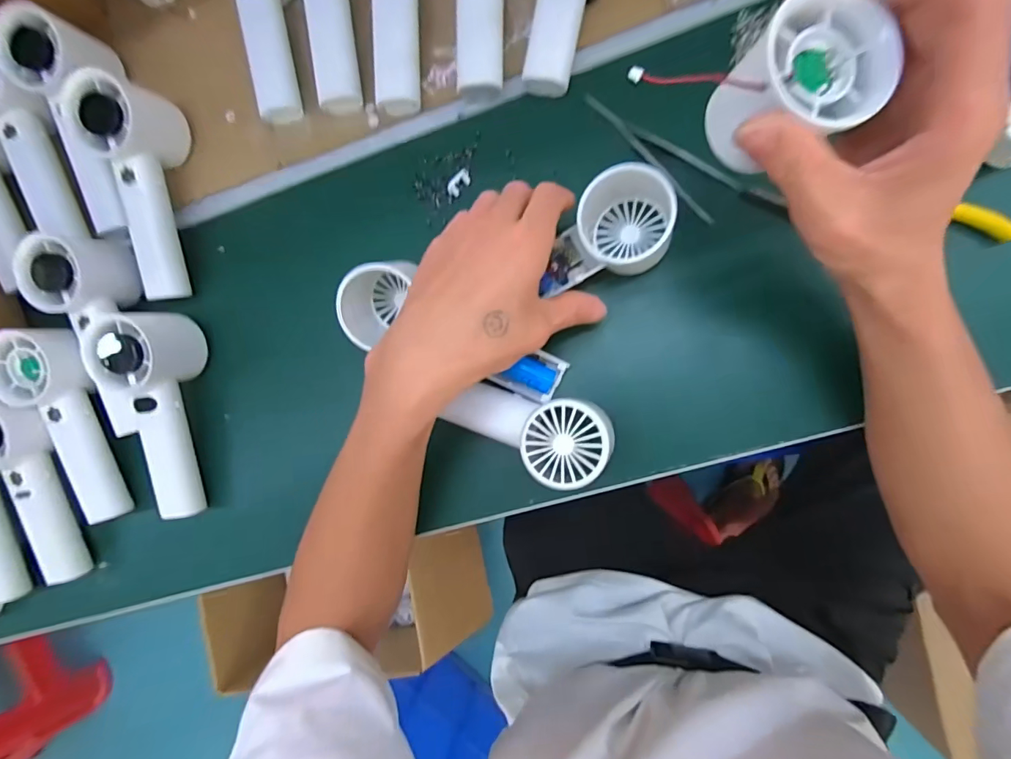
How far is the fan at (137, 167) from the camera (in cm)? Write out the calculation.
Opposite edges: (83, 69), (191, 296)
Actual size ≈ 20.0 cm
Size in pixels = √((191 − 83)² + (296 − 69)²) = 251 px
Focal length ≈ 460 px
Distance from the camera = focal length × actual size ÷ size in pixels = 460 × 20.0 ÷ 251 = 36.7 cm
